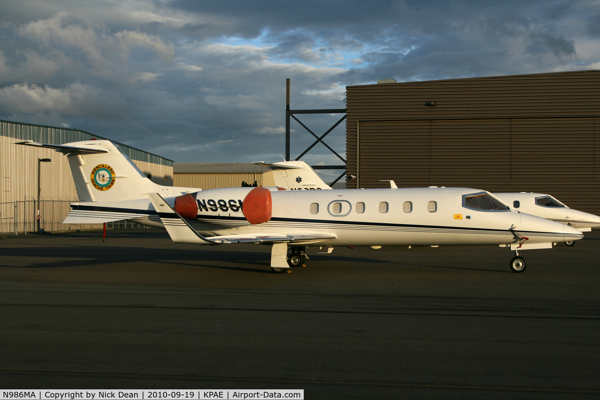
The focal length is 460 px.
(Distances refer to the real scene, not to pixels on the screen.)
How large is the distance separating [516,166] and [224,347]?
1238 inches

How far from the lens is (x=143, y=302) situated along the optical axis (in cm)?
927

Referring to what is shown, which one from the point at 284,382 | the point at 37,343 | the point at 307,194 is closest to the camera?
the point at 284,382

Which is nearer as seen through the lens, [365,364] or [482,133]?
[365,364]

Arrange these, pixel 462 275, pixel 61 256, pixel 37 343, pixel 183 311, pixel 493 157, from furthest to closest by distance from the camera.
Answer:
pixel 493 157, pixel 61 256, pixel 462 275, pixel 183 311, pixel 37 343

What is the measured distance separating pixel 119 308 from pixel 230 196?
278 inches

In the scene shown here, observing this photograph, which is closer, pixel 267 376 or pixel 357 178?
pixel 267 376

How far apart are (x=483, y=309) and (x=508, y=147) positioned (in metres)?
27.5

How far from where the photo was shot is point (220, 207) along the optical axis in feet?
50.3

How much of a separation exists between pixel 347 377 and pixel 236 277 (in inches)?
327

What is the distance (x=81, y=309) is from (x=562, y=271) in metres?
12.8

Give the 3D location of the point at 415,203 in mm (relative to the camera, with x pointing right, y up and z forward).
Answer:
(3521, -100, 14172)

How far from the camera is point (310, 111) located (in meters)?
37.6

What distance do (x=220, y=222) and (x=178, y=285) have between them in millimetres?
4205

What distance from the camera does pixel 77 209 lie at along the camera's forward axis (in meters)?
16.0

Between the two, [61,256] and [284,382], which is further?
[61,256]

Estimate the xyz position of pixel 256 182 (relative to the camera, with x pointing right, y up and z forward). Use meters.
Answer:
(-4.78, 1.89, 50.44)

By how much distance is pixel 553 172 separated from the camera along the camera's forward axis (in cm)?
3244

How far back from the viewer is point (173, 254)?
19594mm

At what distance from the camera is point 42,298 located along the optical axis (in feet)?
31.6

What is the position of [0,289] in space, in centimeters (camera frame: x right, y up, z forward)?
(-698, -208, 1081)

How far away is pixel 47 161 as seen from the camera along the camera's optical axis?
33.9 m

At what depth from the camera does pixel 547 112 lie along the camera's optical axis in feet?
106
